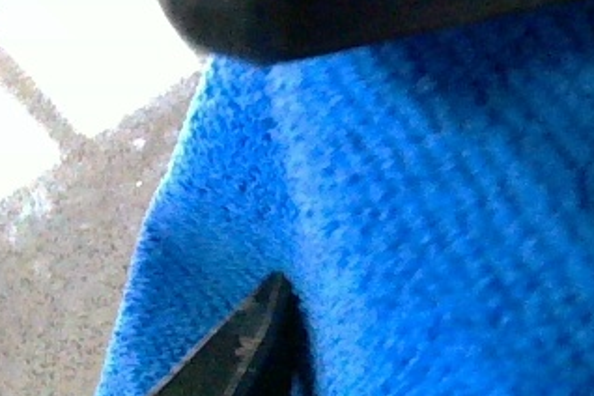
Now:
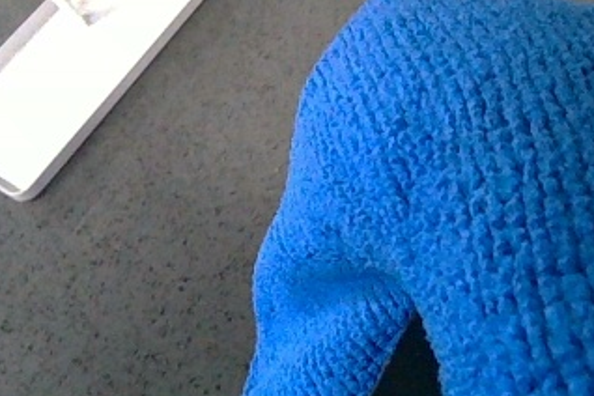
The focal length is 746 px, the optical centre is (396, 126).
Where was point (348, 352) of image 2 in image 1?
moved
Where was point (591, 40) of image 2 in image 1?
moved
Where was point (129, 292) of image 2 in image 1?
hidden
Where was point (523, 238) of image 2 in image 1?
moved
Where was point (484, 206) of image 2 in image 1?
moved
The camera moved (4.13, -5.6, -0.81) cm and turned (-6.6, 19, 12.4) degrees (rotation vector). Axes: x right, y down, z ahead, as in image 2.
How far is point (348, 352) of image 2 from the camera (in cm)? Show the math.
Match in image 1: it moved, so can't triangulate
Depth ≈ 9.7 cm
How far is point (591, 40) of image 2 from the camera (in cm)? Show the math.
Match in image 1: it moved, so can't triangulate
Depth ≈ 8.0 cm
